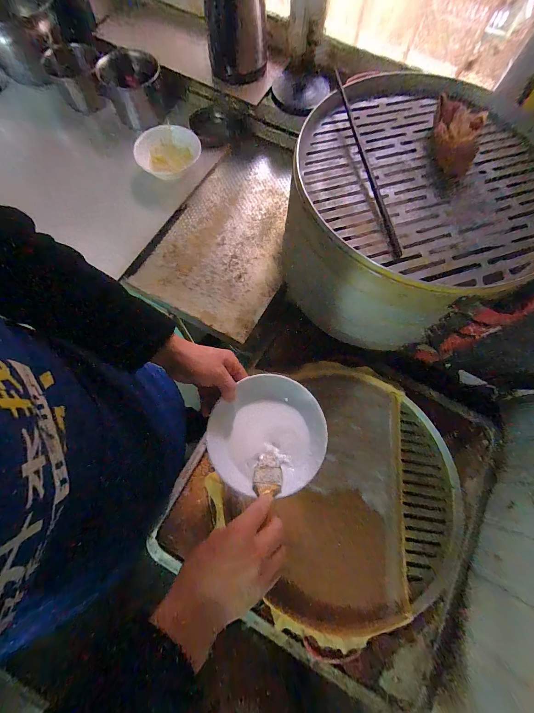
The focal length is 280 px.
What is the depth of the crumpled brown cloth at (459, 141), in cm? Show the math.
Opposite edges: (464, 104), (444, 175)
True size ≈ 12.9 cm
Size in the image = sqrt((464 - 444)^2 + (175 - 104)^2) = 74 px
Distance = focal length * true size / size in the image = 280 * 12.9 / 74 = 48.8 cm
